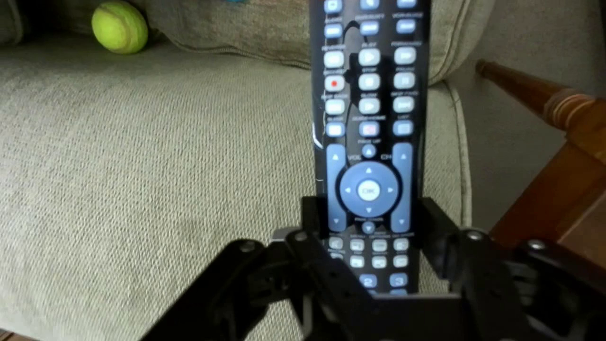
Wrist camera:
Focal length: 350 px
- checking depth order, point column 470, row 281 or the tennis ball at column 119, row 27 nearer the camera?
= point column 470, row 281
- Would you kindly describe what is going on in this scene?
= A black gripper is holding a remote control with many buttons above a beige upholstered seat. A yellow-green tennis ball rests near the back of the seat, and a piece of wooden furniture is visible on the right.
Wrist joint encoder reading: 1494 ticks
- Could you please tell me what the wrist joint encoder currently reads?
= 1494 ticks
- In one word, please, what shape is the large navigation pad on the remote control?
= Circular
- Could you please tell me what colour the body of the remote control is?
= The body of the remote control is black.
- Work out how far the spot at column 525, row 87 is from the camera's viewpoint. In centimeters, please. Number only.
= 51.6
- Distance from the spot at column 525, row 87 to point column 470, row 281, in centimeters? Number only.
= 53.2
